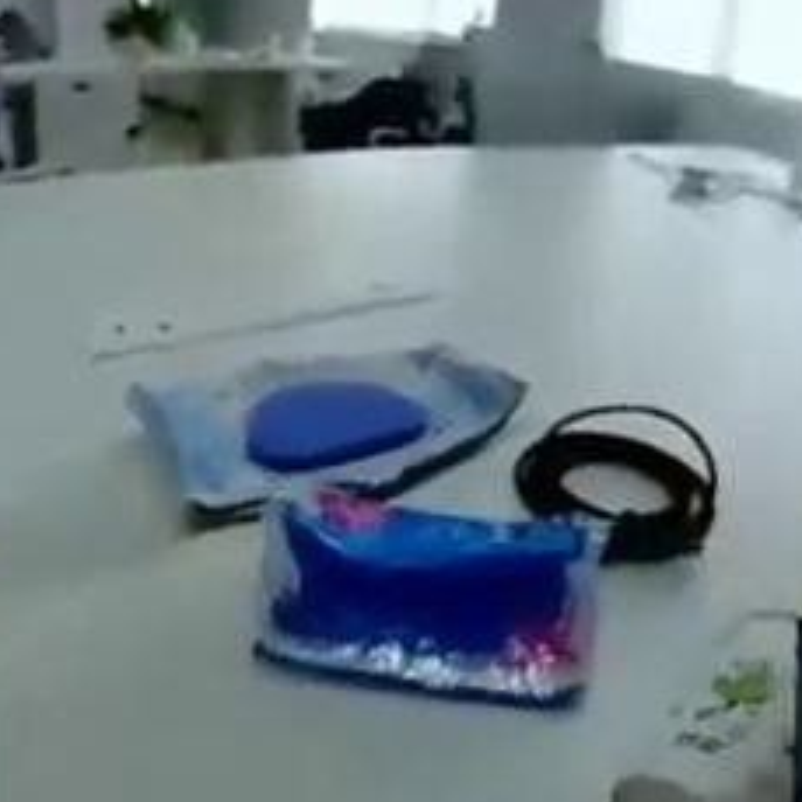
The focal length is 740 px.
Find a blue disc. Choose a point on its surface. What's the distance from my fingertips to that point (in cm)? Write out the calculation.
Where the fingertips would meet: at (347, 603), depth ≈ 12.4 cm
Blue disc: at (316, 422), depth ≈ 41.8 cm
Ahead = object depth − fingertip depth = 41.8 − 12.4 = 29.4 cm
Right of the fingertips ≈ -2.3 cm
Down from the fingertips ≈ 0.9 cm
Total distance = √(ahead² + right² + down²) = √(29.4² + (-2.3)² + 0.9²) = 29.5 cm
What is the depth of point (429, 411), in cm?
44.5
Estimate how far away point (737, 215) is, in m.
1.058
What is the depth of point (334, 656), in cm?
26.7
